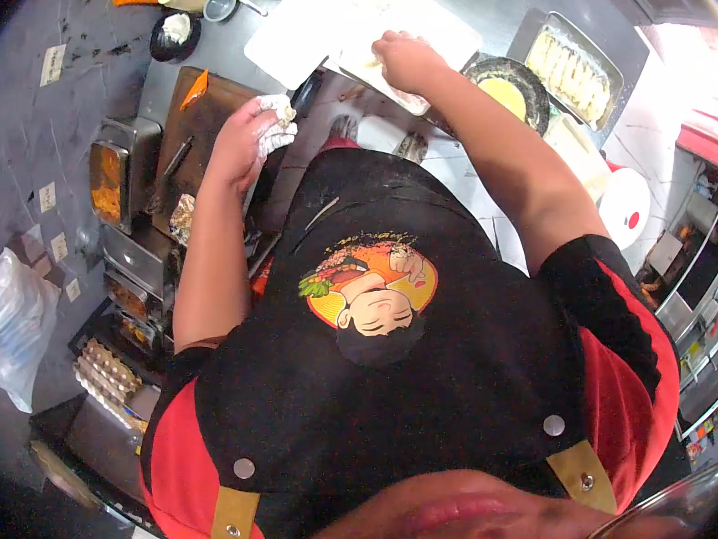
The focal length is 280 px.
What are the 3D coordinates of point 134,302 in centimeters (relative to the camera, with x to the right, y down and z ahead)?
(-80.6, 12.2, 76.1)

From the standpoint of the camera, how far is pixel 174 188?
64.2 centimetres

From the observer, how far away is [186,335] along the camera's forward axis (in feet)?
1.122

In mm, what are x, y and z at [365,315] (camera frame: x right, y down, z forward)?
(5, 35, 216)

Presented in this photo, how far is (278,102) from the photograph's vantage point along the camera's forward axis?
0.322m

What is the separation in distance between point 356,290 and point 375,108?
50.68 inches

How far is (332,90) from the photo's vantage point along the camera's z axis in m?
1.201

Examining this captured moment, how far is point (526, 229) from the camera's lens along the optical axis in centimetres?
28.1

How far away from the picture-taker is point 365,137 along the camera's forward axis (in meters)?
1.259

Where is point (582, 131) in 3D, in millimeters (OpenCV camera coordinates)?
(513, -314, 429)

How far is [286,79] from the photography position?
1.599ft

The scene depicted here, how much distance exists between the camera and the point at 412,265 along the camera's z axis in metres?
0.251

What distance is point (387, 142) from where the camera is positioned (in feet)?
4.091
